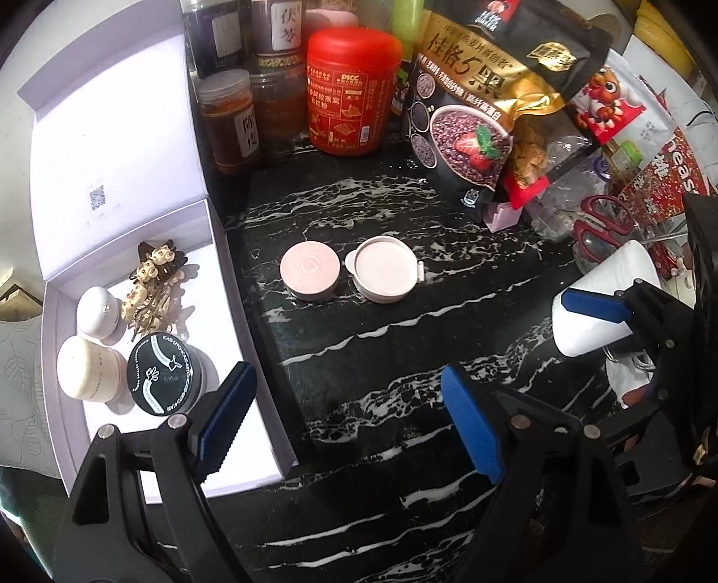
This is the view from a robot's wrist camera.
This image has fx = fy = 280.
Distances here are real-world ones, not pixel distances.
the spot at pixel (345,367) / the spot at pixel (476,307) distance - 5.5 inches
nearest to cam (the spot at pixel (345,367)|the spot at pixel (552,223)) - The spot at pixel (345,367)
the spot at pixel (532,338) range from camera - 9.5 inches
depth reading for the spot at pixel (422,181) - 12.4 inches
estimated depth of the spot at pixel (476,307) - 9.9 inches
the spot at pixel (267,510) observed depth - 6.3 inches
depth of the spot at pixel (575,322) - 8.4 inches
